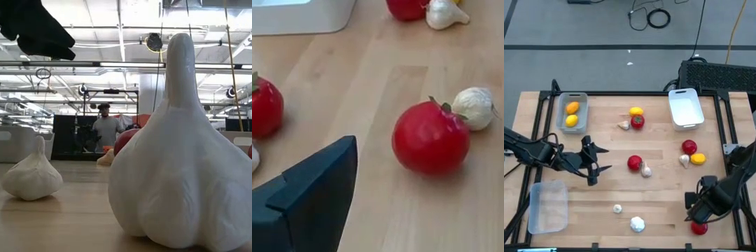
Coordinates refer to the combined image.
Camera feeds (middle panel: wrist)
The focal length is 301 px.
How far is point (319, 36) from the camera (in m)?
0.469
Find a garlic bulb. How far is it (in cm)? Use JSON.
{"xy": [472, 107], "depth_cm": 29.4}
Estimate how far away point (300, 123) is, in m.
0.355
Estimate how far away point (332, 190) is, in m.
0.082
